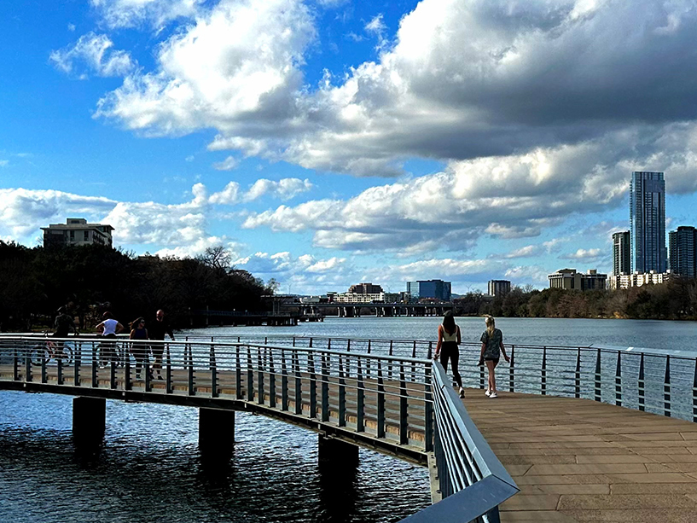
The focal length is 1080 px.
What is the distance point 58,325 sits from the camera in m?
54.5

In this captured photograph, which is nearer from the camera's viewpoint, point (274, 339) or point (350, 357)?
point (350, 357)

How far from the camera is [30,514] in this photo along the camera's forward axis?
74.2ft

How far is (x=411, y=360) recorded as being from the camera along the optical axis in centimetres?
1951

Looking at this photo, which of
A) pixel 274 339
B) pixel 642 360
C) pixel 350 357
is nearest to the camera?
pixel 642 360

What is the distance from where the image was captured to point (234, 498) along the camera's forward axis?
24.3m

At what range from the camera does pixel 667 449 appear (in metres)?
13.3

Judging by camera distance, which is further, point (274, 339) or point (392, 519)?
point (274, 339)

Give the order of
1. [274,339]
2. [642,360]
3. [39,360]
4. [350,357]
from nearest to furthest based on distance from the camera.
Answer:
[642,360], [350,357], [39,360], [274,339]

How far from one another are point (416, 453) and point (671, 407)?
194 inches

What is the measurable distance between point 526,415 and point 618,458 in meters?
6.01

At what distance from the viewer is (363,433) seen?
755 inches

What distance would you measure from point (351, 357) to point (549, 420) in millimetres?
5734

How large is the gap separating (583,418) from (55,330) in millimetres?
51615

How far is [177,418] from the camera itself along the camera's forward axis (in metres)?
40.2

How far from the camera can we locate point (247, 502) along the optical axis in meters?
23.9

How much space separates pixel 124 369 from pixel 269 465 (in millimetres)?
6192

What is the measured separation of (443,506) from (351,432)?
53.9 ft

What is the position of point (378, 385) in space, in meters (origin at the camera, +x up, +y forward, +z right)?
(-2.05, 17.86, 0.52)

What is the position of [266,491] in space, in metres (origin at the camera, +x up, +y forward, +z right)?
(-5.24, 25.00, -1.79)

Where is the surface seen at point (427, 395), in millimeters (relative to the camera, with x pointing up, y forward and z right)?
(-1788, 14267, 1069)

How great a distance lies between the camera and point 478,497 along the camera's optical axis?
3.76 metres
